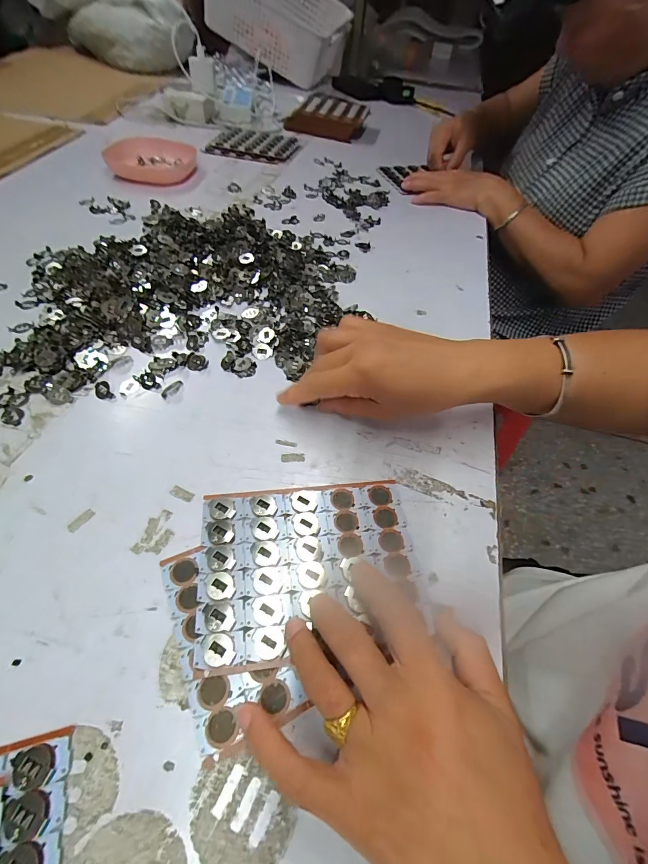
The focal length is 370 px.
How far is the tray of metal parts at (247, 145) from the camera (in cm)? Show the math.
Opposite edges: (209, 142), (299, 149)
True size ≈ 17.9 cm
Apparent size = √((299 − 209)² + (149 − 142)²) = 90 px
Depth = focal length × true size ÷ apparent size = 370 × 17.9 ÷ 90 = 73.6 cm
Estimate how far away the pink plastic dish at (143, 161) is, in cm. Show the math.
Opposite edges: (102, 155), (197, 166)
True size ≈ 15.9 cm
Apparent size = √((197 − 102)² + (166 − 155)²) = 96 px
Depth = focal length × true size ÷ apparent size = 370 × 15.9 ÷ 96 = 61.3 cm
